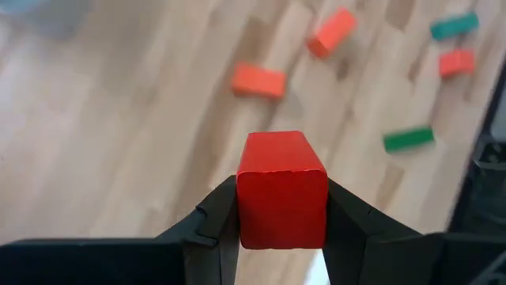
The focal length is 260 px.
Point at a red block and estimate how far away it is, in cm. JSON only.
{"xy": [281, 188], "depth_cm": 8.4}
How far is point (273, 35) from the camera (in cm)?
34.5
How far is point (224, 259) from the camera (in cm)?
7.1
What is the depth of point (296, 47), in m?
0.351
